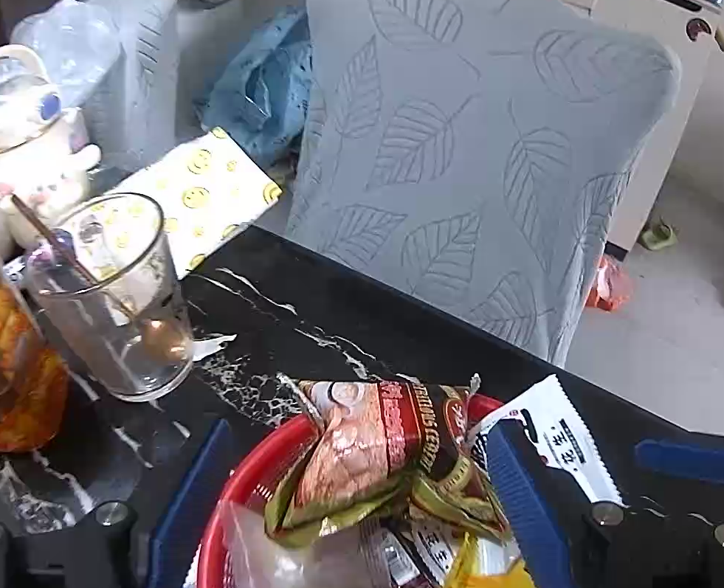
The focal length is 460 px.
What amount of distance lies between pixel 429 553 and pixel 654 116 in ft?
1.493

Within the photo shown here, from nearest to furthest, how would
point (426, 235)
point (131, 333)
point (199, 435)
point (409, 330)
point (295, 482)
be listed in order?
point (199, 435) < point (295, 482) < point (131, 333) < point (409, 330) < point (426, 235)

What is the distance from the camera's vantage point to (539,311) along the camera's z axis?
1.672 feet

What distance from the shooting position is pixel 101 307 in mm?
196

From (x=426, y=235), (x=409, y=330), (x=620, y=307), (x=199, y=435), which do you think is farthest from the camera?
(x=620, y=307)

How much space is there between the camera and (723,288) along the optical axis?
4.765 ft

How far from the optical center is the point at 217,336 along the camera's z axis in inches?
11.98

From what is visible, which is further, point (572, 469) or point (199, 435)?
point (572, 469)

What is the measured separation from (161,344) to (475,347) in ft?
0.672

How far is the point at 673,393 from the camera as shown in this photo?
1114 mm

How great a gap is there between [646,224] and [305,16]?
1622 mm

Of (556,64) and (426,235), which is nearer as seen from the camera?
(556,64)

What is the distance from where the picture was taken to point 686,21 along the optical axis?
2.883 feet

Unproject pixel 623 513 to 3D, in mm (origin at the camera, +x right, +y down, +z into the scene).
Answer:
(52, 43, 71)

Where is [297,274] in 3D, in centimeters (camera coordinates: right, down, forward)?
(-5.0, -1.5, 35.1)

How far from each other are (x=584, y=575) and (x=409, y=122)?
512mm

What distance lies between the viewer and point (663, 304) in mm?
1370

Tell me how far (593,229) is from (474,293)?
161 millimetres

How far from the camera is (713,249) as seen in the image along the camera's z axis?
1.633m

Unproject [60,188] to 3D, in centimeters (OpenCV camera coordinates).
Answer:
(-25.1, -9.0, 31.1)

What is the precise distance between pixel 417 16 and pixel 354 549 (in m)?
0.533

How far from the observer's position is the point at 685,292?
142.2cm

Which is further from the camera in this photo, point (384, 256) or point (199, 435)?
point (384, 256)
